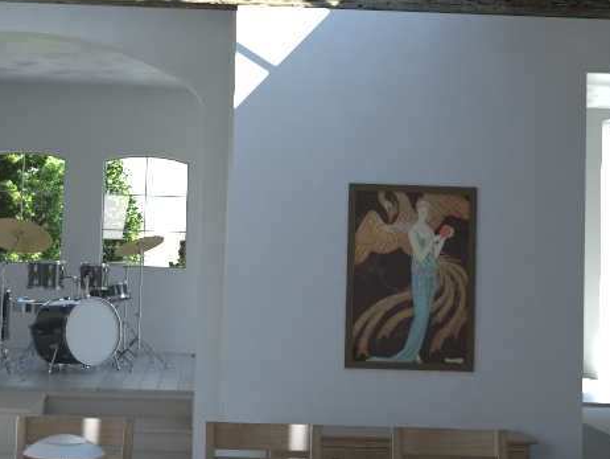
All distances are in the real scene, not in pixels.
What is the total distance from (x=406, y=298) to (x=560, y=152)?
1228mm

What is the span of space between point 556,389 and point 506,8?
7.23 ft

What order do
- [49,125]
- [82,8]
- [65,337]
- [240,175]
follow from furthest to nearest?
[49,125] → [65,337] → [82,8] → [240,175]

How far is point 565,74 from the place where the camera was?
22.5ft

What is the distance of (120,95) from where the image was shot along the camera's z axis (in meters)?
13.0

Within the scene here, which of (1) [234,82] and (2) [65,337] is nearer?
(1) [234,82]

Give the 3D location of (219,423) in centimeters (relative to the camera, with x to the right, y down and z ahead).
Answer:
(-34, 77, 469)

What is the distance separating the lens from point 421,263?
6.76 m

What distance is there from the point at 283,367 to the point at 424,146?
150cm

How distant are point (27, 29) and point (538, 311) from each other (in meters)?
3.83

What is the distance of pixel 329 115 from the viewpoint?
265 inches

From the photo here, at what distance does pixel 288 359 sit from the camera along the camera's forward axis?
6683 mm

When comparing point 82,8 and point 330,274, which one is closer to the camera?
point 330,274

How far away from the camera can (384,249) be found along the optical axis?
22.1 feet

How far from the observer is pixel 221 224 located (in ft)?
26.0

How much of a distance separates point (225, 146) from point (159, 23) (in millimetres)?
957

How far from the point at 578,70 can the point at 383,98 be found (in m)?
1.15

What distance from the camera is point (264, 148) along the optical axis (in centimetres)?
669

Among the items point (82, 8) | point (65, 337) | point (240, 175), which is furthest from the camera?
point (65, 337)

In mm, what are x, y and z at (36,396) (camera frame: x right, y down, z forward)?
(-2124, 1315, 9214)

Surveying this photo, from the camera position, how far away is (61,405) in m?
9.42

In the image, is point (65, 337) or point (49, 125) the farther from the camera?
point (49, 125)

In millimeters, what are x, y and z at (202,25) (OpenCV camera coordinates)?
(-700, -1392, 7934)
